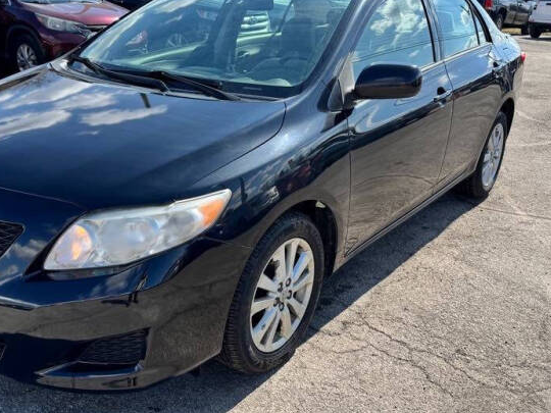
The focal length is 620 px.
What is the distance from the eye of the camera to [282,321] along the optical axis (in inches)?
108

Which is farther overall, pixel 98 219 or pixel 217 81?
pixel 217 81

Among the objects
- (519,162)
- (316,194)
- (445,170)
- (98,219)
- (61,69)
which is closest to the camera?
(98,219)

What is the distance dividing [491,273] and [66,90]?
9.03 feet

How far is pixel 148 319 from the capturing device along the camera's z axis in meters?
2.11

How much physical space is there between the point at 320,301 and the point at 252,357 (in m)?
0.94

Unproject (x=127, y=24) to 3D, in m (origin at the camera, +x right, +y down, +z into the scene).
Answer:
(-0.91, -1.12, 3.78)

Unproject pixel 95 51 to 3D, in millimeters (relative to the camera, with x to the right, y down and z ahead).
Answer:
(-1059, -913, 3602)

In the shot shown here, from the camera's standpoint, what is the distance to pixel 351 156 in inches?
117

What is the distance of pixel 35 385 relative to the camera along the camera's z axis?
7.02 feet

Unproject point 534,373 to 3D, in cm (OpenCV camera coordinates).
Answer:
(121, 78, 299)

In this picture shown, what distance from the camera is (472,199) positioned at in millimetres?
5236

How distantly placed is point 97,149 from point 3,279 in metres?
0.61

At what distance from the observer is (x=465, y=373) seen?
2944 mm

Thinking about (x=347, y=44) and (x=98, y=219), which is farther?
(x=347, y=44)

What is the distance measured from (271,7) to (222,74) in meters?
0.61

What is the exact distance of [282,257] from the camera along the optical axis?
2.62 meters

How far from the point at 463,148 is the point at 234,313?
2642 mm

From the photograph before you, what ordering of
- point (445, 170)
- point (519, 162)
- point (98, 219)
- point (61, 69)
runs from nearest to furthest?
1. point (98, 219)
2. point (61, 69)
3. point (445, 170)
4. point (519, 162)

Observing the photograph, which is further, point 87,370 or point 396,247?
point 396,247

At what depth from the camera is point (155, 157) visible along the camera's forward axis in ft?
7.58

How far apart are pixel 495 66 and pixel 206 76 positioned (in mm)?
2608

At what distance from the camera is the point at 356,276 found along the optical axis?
149 inches
